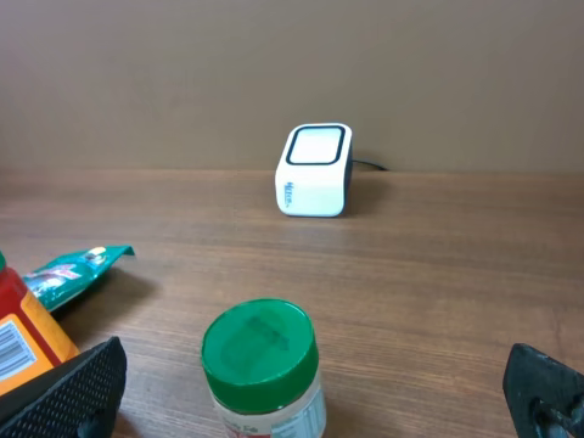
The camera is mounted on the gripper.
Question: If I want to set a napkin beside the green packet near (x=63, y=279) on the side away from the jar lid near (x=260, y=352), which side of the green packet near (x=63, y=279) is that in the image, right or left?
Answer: Left.

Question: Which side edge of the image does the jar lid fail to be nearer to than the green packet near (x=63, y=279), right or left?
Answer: Left.

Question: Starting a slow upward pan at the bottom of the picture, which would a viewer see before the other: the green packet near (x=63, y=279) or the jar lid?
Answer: The jar lid.

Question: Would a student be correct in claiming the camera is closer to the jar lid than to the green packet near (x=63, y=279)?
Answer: Yes.

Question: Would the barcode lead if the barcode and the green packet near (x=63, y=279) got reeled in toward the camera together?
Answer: Yes.

